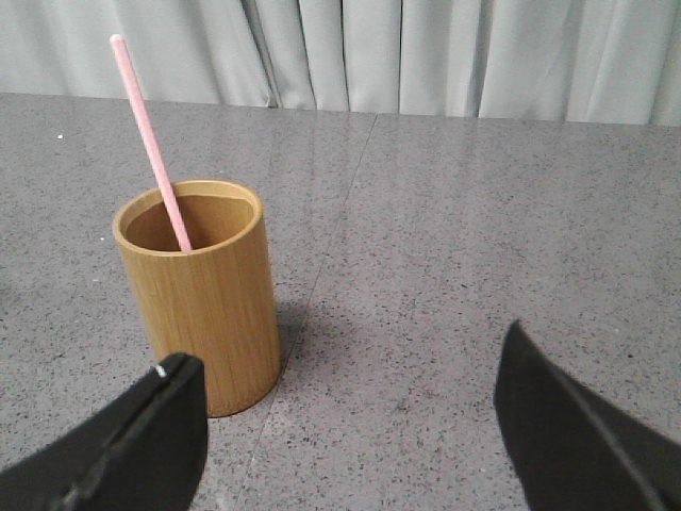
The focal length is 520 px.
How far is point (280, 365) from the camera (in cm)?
36.6
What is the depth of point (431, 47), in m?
0.683
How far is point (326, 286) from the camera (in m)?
0.442
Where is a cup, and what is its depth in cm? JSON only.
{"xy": [206, 297], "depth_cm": 28.4}
